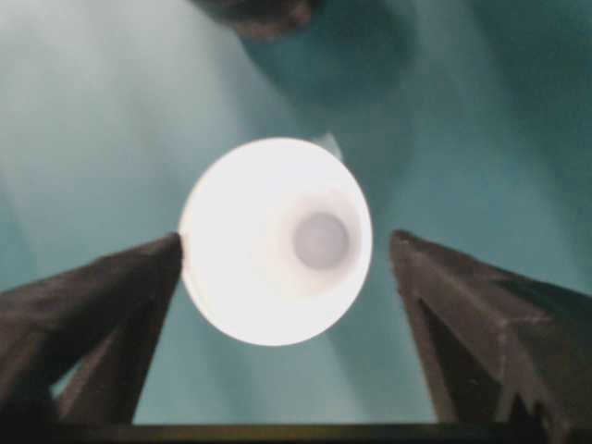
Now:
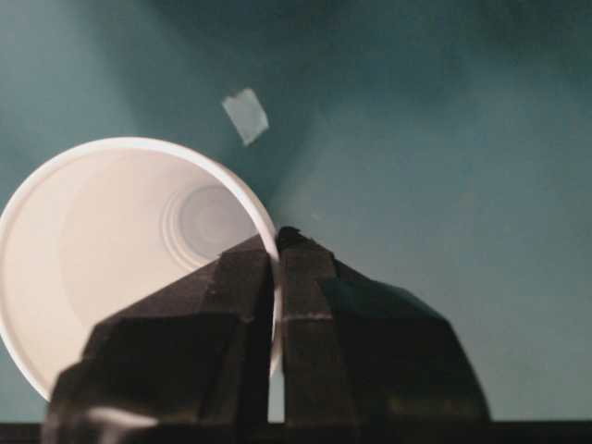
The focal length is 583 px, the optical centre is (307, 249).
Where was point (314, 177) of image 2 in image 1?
[372, 198]
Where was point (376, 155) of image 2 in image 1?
[416, 183]
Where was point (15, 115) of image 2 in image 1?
[173, 154]
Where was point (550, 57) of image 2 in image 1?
[540, 114]
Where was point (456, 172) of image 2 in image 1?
[476, 195]
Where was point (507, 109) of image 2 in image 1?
[511, 150]
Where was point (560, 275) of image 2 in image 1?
[562, 279]
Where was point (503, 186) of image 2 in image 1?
[512, 206]
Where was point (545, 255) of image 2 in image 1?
[549, 262]
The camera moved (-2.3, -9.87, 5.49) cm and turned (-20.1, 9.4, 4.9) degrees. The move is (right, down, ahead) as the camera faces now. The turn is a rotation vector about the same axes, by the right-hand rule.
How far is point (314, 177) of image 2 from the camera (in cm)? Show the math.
In image 1: (372, 198)
Lens distortion: small
With the camera's turn undone = (372, 198) rotated by (20.1, -9.4, -4.9) degrees = (262, -25)
Parallax in y = -25 - 177 = -202 px
Pixels from centre = -25 - 249 = -274 px
Depth = (focal length * move down - pixels from centre * move ahead) / parallax = (583 * (-9.87) - (-274) * 5.49) / (-202) = (-5754.21 - (-1504.26)) / (-202) = -4249.95 / (-202) = 21.0 cm
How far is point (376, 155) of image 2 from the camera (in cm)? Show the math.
In image 1: (416, 183)
Lens distortion: small
With the camera's turn undone = (416, 183) rotated by (20.1, -9.4, -4.9) degrees = (309, -46)
Parallax in y = -46 - 155 = -201 px
Pixels from centre = -46 - 249 = -295 px
Depth = (focal length * move down - pixels from centre * move ahead) / parallax = (583 * (-9.87) - (-295) * 5.49) / (-201) = (-5754.21 - (-1619.55)) / (-201) = -4134.66 / (-201) = 20.6 cm
